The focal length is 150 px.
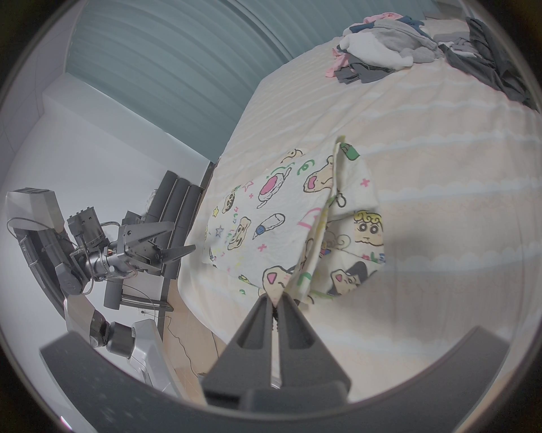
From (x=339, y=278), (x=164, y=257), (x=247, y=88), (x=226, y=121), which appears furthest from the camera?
(x=226, y=121)

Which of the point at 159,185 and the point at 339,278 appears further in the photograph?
the point at 159,185

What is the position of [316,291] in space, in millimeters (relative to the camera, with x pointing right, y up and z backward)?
(46, -75, -134)

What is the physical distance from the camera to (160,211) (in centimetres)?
143.2

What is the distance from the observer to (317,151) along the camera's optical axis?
14.2 cm

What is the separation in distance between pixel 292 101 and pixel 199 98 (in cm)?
144.2

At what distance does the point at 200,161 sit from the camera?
1.890m

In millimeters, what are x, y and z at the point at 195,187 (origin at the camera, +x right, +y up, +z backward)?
(-1007, 392, -1814)

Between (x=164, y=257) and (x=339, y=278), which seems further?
(x=164, y=257)

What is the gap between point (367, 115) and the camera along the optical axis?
0.188 meters

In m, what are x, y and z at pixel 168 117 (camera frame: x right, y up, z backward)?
(-1.229, 1.192, -1.323)

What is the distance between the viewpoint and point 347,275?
12.7 cm

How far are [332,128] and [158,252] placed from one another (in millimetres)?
394

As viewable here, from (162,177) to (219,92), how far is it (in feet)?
3.860

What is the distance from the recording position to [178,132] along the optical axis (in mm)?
1525

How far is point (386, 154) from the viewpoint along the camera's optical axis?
0.152m

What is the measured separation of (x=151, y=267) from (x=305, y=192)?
0.270 m

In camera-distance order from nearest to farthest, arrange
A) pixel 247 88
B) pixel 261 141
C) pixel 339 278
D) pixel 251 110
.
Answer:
pixel 339 278 < pixel 261 141 < pixel 251 110 < pixel 247 88

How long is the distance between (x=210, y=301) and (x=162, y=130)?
7.134 ft

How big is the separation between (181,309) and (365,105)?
1942mm

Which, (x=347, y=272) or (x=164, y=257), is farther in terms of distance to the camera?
(x=164, y=257)

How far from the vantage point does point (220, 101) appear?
124.6 centimetres

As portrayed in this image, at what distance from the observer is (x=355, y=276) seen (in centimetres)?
12.3
